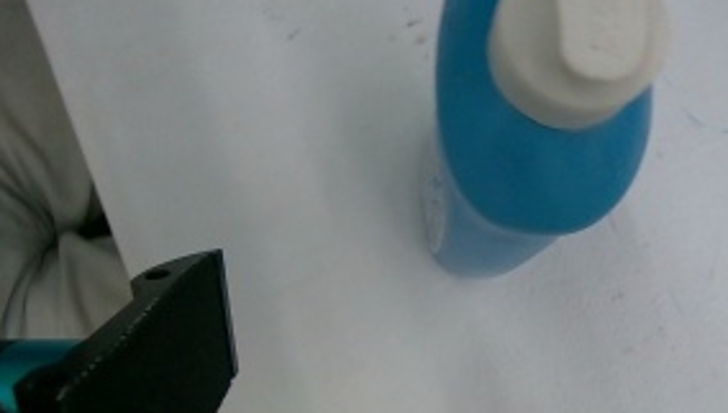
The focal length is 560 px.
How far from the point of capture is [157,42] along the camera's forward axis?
12.31 inches

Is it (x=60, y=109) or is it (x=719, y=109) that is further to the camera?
(x=60, y=109)

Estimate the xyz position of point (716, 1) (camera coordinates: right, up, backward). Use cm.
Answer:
(19.8, 11.6, -29.6)

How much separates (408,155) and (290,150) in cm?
6.1

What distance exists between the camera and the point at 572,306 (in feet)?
0.893

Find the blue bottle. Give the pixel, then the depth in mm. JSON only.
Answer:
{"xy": [542, 109], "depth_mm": 107}

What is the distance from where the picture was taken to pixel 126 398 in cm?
7.3

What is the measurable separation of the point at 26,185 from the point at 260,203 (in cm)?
25.9

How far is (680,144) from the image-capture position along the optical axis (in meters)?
0.283

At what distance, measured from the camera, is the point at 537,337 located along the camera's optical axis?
271 millimetres

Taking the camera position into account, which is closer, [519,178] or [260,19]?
[519,178]

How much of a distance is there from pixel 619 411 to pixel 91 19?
0.342 m

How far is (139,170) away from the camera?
300 millimetres

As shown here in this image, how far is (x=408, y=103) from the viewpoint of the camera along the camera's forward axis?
0.297 meters

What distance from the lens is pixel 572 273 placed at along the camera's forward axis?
27.5cm

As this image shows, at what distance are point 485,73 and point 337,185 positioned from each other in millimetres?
177

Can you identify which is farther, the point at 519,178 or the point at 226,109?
the point at 226,109

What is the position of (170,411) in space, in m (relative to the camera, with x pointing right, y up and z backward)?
(-0.027, -0.030, -0.082)
